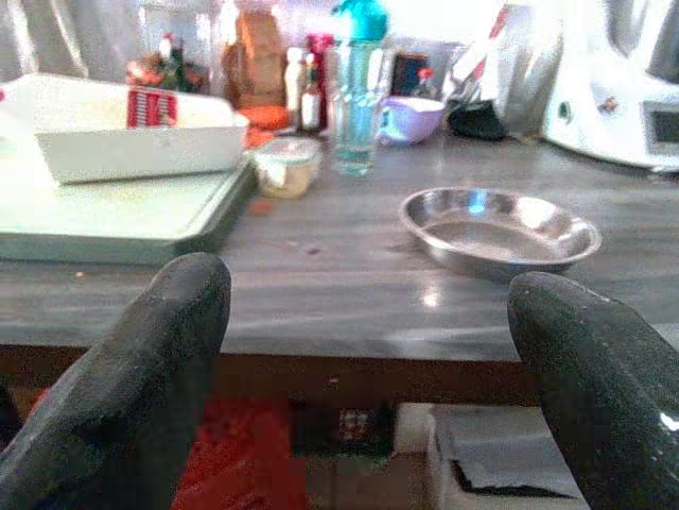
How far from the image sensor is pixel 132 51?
0.81m

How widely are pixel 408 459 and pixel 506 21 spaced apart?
3.050ft

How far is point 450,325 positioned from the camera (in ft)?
0.88

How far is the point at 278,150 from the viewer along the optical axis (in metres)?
0.46

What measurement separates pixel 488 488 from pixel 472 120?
0.62 metres

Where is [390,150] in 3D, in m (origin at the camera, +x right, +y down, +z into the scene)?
(0.072, -0.160, 0.666)

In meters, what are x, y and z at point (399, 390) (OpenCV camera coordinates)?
(0.036, 0.089, 0.281)

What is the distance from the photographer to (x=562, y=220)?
365 millimetres

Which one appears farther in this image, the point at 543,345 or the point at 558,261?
the point at 558,261

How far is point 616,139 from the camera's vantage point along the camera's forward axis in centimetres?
59.9

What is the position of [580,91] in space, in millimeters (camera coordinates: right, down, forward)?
(353, -242, 637)

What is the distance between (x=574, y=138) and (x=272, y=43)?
1.723ft

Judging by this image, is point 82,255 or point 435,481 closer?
point 82,255

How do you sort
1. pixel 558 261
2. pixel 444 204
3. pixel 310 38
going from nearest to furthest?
pixel 558 261 → pixel 444 204 → pixel 310 38

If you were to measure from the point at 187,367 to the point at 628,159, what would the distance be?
0.69 metres

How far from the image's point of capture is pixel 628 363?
0.207ft

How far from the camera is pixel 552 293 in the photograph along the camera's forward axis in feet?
0.28

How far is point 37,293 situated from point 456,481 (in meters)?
0.66

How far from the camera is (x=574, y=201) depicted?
19.29 inches

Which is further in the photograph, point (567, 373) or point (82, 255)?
point (82, 255)

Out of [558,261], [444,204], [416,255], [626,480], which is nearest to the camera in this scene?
[626,480]

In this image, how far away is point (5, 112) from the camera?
38.2cm

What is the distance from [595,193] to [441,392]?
37.9 centimetres
